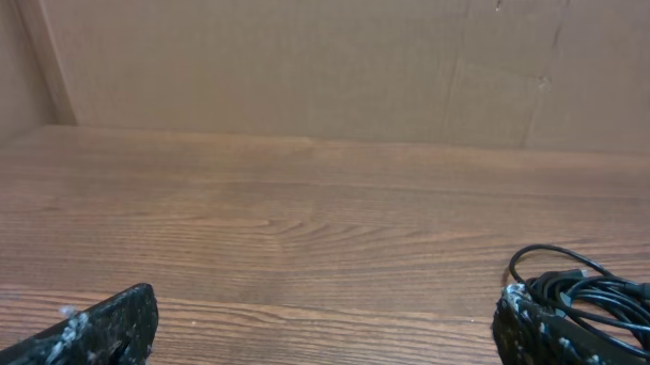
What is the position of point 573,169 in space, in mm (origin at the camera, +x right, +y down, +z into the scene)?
(390, -21, 534)

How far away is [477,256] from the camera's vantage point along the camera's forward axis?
1.176 feet

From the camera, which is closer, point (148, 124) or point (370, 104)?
point (370, 104)

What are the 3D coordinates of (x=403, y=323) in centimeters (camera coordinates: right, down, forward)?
(6.5, 11.8, 28.6)

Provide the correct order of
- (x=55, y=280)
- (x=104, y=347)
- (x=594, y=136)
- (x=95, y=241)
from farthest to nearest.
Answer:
(x=594, y=136) > (x=95, y=241) > (x=55, y=280) > (x=104, y=347)

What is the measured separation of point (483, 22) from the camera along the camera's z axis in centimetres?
51.8

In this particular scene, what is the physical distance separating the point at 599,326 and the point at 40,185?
2.136 ft

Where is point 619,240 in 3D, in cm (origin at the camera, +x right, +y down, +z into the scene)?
(33.3, 6.6, 38.3)

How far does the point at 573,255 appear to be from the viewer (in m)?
0.36

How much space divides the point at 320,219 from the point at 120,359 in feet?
1.08

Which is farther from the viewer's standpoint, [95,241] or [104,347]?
[95,241]

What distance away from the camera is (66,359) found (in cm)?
6.4

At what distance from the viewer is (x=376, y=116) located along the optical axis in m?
0.60

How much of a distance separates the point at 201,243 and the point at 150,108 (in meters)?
0.38

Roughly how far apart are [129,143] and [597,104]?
2.568 feet

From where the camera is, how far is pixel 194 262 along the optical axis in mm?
347

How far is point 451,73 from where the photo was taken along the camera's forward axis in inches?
21.93

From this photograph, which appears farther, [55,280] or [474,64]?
[474,64]

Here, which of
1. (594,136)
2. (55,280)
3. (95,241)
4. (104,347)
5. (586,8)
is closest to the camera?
(104,347)

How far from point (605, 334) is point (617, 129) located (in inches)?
18.29

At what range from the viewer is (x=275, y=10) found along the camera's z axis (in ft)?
1.75

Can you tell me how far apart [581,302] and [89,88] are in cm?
77.5

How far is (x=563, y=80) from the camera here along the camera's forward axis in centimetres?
54.8
